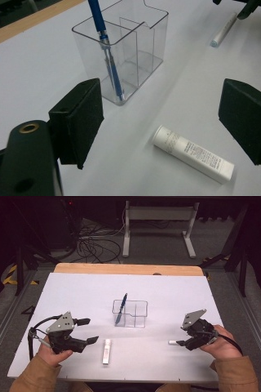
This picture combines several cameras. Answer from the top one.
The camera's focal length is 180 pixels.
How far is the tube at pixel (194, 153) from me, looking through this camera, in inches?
7.4 in
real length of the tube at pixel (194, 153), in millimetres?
89 mm
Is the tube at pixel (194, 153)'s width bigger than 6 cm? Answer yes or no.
no
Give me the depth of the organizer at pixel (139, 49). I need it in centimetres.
22.3 cm
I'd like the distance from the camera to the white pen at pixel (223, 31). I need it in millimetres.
367 mm
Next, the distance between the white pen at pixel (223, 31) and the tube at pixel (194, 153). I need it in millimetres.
289 mm
